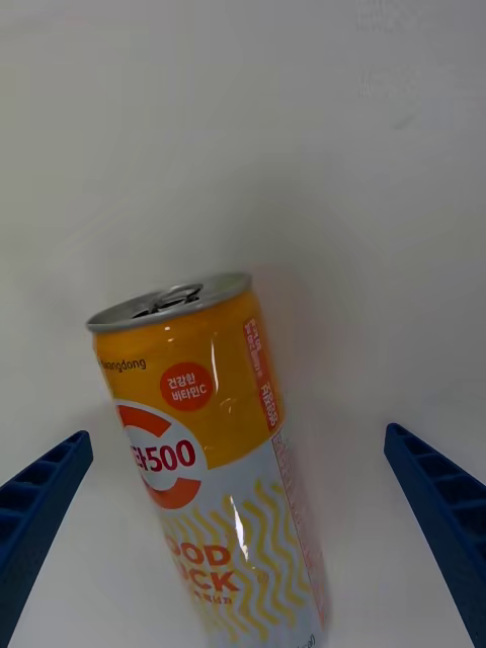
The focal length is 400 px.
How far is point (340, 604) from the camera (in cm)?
17.8
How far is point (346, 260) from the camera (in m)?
0.13
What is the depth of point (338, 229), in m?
0.13
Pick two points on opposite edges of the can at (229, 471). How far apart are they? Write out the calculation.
Actual size ~ 4.5 cm
Opposite edges: (149, 495), (290, 453)
Size in pixels = sqrt((290 - 149)**2 + (495 - 453)**2) = 147 px
